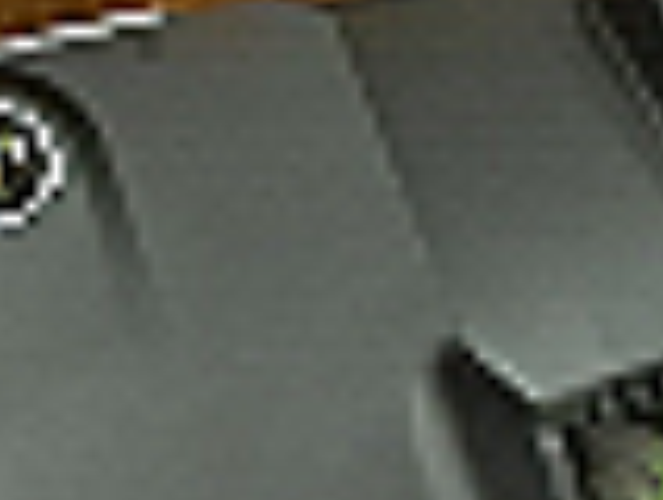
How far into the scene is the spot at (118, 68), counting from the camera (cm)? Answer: 49.5
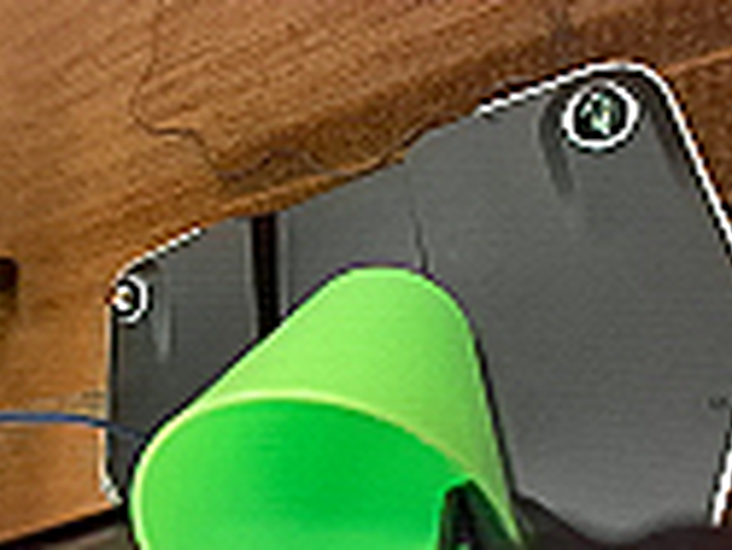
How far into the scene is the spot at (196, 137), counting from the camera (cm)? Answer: 101.4
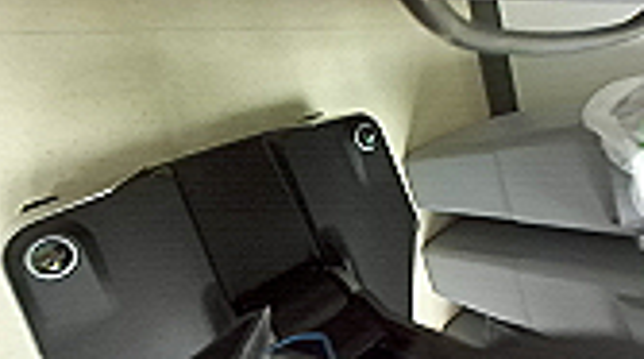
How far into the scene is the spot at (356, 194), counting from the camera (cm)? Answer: 67.2
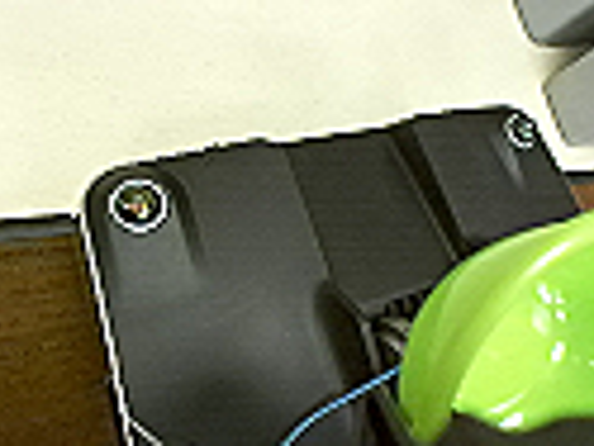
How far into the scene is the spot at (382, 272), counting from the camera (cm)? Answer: 51.1
